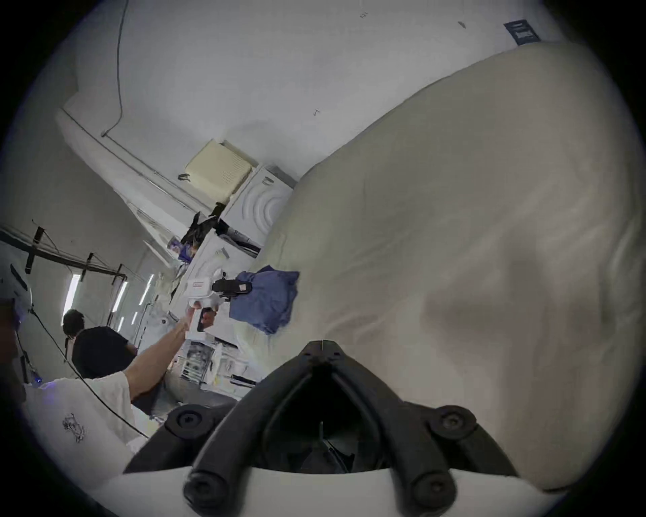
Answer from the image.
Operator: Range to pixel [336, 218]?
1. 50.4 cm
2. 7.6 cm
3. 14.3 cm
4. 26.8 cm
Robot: 1
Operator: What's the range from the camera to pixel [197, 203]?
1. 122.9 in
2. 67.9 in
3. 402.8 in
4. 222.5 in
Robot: 2
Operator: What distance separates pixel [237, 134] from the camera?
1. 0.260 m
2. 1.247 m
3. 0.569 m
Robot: 2
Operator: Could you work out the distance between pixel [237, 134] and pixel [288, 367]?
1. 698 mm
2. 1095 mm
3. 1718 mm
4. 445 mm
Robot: 3
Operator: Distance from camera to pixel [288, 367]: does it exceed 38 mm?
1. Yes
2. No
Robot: 1
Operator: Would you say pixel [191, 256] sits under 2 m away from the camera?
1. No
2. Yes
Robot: 2
